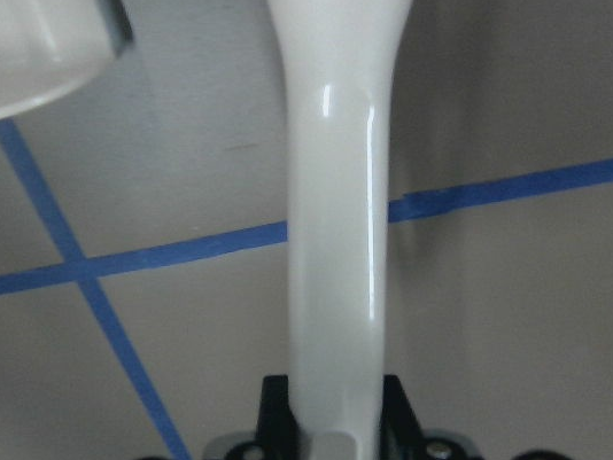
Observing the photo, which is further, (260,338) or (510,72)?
(260,338)

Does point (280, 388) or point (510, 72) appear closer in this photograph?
point (280, 388)

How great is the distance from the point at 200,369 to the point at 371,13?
196mm

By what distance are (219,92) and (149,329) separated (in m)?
0.118

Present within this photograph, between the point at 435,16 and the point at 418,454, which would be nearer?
the point at 418,454

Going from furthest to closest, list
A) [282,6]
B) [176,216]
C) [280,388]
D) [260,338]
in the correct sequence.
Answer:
[260,338] → [176,216] → [280,388] → [282,6]

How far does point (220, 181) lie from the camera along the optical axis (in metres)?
0.200

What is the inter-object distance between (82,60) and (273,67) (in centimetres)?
6.5

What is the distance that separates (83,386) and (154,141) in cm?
14.0

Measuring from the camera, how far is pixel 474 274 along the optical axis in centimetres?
22.3

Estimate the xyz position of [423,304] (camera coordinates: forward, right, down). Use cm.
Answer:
(23.2, 5.0, 3.2)

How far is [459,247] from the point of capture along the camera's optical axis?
0.216 meters

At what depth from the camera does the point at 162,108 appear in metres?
0.185

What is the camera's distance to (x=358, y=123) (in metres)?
0.111

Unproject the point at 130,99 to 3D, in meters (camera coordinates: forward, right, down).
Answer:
(0.183, -0.062, -0.046)

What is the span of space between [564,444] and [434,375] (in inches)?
3.50

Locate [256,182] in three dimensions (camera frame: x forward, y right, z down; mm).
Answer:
(201, -19, -18)

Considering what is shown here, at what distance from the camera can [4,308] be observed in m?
0.235

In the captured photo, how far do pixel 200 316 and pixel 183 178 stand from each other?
6.9cm

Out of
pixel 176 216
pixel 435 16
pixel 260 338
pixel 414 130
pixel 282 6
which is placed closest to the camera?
pixel 282 6

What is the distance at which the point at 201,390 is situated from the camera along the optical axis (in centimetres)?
26.2

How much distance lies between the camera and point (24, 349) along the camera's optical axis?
0.248 m

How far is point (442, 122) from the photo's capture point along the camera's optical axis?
0.187 metres
